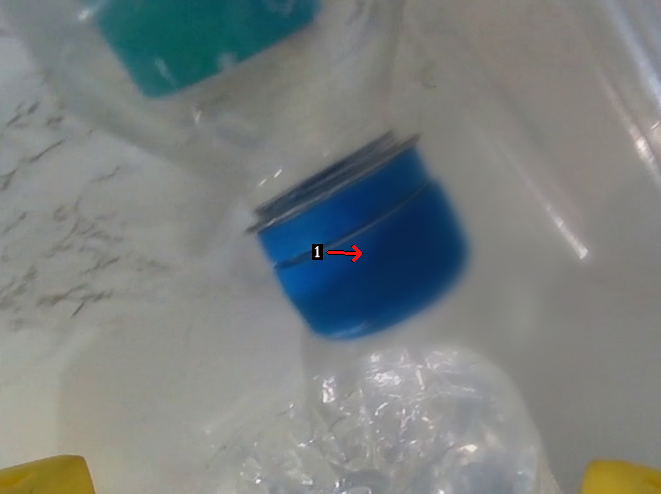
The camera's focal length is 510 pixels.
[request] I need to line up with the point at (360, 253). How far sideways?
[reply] Right 0.3 cm.
